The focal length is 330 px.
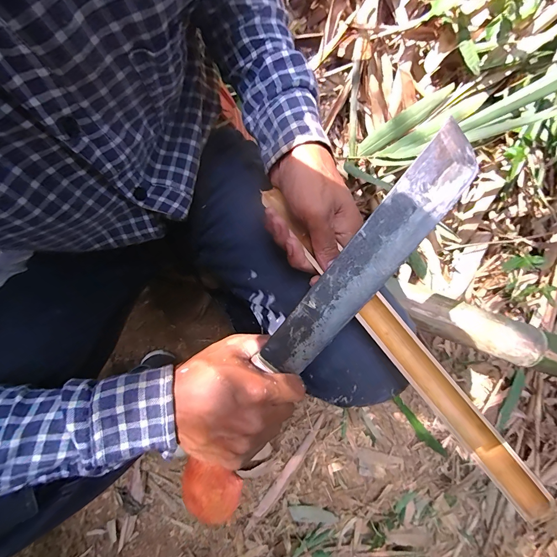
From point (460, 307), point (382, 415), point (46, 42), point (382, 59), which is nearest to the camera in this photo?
point (46, 42)

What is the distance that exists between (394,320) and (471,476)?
132.1 cm

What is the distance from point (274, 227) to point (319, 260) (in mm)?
49

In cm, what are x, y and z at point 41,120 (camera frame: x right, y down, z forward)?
(-15.5, -10.4, 21.5)

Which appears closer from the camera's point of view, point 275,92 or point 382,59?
point 275,92

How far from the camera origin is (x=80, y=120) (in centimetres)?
24.3

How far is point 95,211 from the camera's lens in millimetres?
309

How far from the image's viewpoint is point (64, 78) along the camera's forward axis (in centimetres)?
21.1

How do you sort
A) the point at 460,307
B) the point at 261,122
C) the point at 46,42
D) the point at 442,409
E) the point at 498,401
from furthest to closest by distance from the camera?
the point at 498,401 > the point at 460,307 > the point at 261,122 > the point at 442,409 > the point at 46,42

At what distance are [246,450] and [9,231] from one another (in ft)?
0.838

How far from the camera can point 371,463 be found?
0.986 meters

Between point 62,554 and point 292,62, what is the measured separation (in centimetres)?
89.7

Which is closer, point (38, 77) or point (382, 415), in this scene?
point (38, 77)

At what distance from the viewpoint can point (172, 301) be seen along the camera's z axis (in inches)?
27.40

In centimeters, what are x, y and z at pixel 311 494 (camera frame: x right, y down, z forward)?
(9.5, 61.3, 93.1)

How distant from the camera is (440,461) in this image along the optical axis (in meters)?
1.117

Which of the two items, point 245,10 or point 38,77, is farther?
point 245,10

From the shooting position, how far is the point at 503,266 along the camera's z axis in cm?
97.7

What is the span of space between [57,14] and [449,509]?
70.50 inches

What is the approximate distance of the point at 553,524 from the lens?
5.066ft

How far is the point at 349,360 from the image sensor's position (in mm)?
299

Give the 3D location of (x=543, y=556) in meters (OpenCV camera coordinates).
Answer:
(1.453, 1.526, 1.798)

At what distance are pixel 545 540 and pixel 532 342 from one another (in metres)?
2.046
